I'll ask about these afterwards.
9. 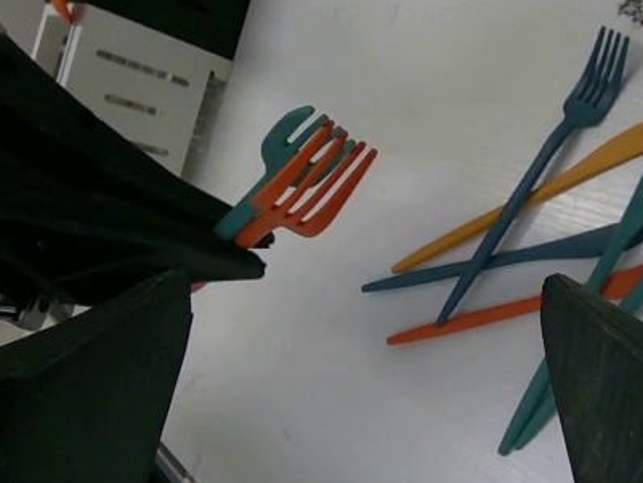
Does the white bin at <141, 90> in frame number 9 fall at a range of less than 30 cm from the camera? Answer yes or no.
no
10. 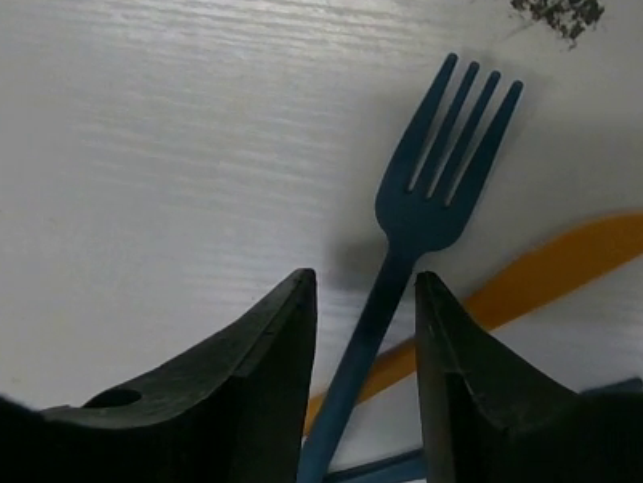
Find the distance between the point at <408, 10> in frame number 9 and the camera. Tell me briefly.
Roughly 40.8 cm from the viewpoint.
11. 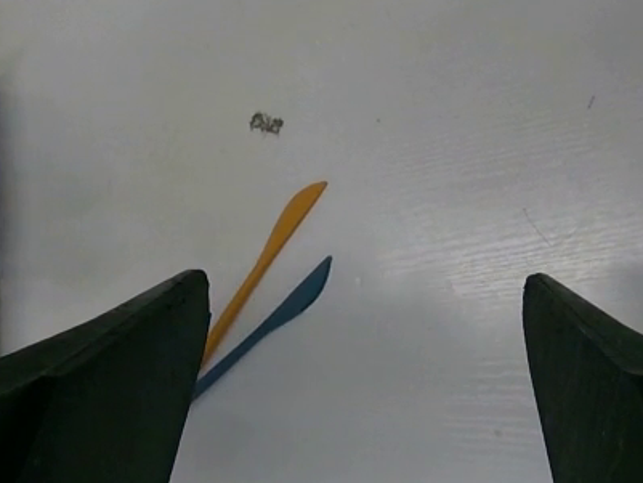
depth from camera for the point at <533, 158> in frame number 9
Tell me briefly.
Approximately 32.2 cm.
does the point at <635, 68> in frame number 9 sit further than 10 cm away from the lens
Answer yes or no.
yes
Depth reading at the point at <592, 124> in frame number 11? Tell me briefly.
Around 27.0 cm.
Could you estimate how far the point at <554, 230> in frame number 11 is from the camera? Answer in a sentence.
I'd estimate 28.1 cm.
